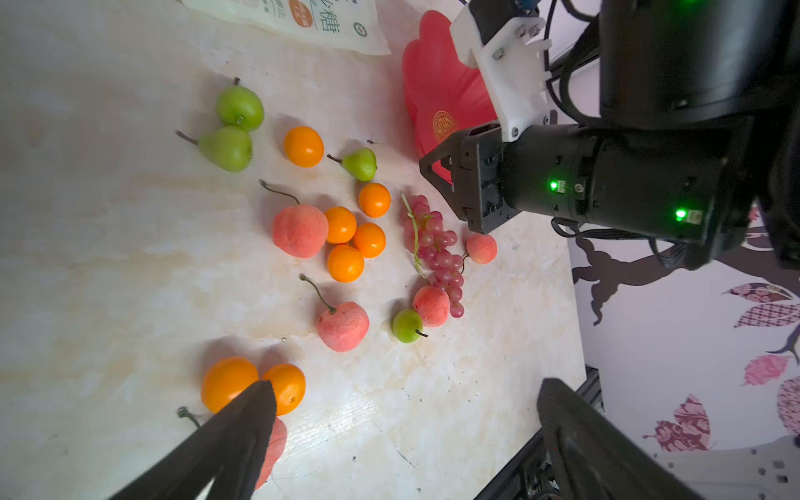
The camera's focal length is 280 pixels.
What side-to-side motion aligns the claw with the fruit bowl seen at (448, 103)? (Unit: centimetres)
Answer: 7.3cm right
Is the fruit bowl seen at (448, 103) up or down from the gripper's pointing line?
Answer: up
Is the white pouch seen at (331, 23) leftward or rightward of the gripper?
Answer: left
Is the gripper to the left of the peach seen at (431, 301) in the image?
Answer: yep
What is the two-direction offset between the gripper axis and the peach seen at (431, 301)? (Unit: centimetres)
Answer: 3.3cm right; 10.5cm down
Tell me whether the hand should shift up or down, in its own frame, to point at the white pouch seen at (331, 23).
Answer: up
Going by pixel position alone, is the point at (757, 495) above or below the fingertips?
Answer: below
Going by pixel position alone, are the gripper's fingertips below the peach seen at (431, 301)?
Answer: yep
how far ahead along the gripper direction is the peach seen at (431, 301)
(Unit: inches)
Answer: 7.1in
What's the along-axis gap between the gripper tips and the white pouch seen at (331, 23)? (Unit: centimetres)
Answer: 29.2cm
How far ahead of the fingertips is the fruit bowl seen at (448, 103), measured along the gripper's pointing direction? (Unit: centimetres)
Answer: 40.1cm
